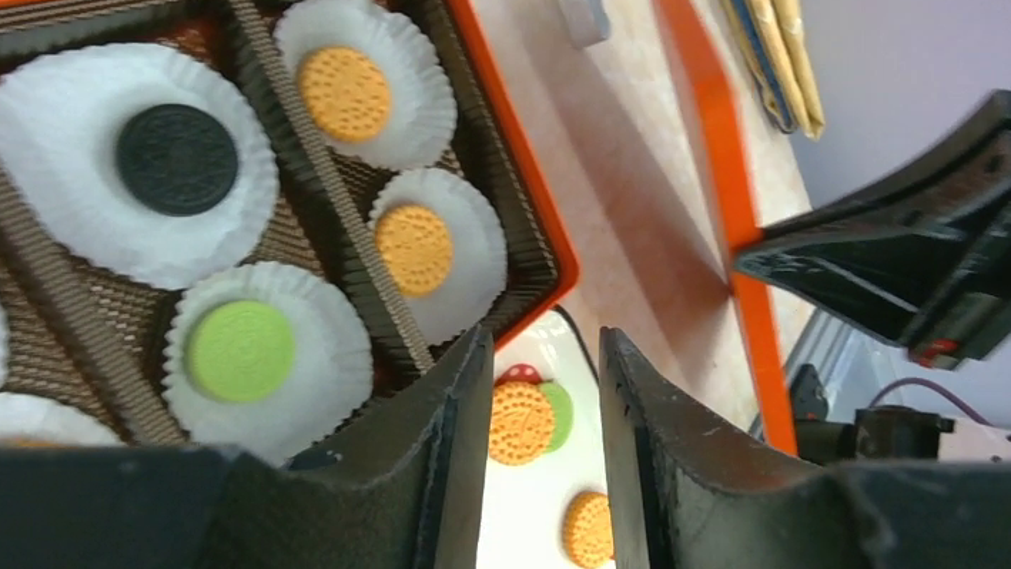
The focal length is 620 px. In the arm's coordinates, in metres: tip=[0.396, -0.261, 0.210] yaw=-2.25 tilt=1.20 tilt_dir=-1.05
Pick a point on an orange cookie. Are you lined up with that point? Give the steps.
Orange cookie: at (524, 417)
Going straight down, the gripper lands at: (284, 359)
Error right in the image ≈ 0.141 m
Error up in the image ≈ -0.030 m
Image right, in the arm's axes = (cos(yaw), sin(yaw)) = (cos(-2.25), sin(-2.25)) = (-0.628, -0.778)
Image up, in the arm's axes = (-sin(yaw), cos(yaw)) = (0.778, -0.628)
Move = error right * image right + error up * image up = 0.141 * (-0.628, -0.778) + (-0.030) * (0.778, -0.628) = (-0.112, -0.091) m
Target = tip + move = (0.396, -0.261) + (-0.112, -0.091) = (0.284, -0.352) m
Length of the move = sqrt((-0.112)^2 + (-0.091)^2) = 0.144 m
Lined up (within 0.02 m)? 0.144 >= 0.02, so no
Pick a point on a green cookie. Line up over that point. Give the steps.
Green cookie: at (553, 391)
Going straight down, the gripper lands at: (284, 359)
Error right in the image ≈ 0.175 m
Error up in the image ≈ -0.016 m
Image right, in the arm's axes = (cos(yaw), sin(yaw)) = (cos(-2.25), sin(-2.25)) = (-0.628, -0.778)
Image up, in the arm's axes = (-sin(yaw), cos(yaw)) = (0.778, -0.628)
Move = error right * image right + error up * image up = 0.175 * (-0.628, -0.778) + (-0.016) * (0.778, -0.628) = (-0.122, -0.126) m
Target = tip + move = (0.396, -0.261) + (-0.122, -0.126) = (0.274, -0.387) m
Length of the move = sqrt((-0.122)^2 + (-0.126)^2) = 0.175 m
Lined up already (within 0.02 m)? 0.175 >= 0.02, so no
